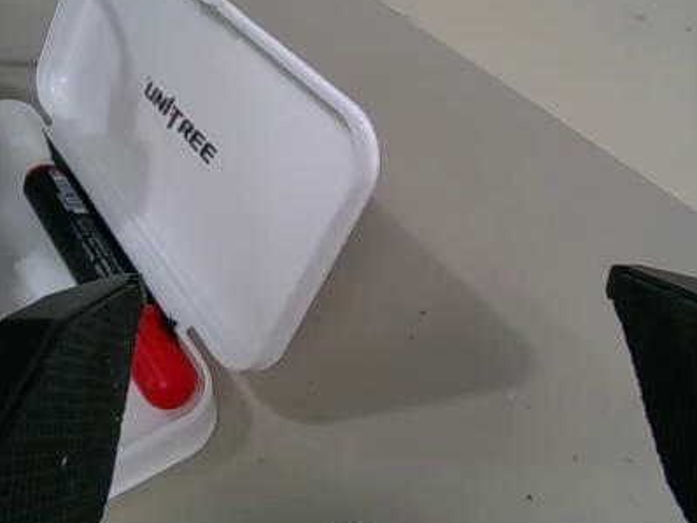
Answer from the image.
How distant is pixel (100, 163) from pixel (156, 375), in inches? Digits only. 3.9
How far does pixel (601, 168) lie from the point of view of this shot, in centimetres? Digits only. 31.5
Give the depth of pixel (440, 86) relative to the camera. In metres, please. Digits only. 0.361
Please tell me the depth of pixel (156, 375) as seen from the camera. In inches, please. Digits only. 8.1
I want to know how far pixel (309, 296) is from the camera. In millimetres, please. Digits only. 189
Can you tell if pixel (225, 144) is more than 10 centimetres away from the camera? Yes.
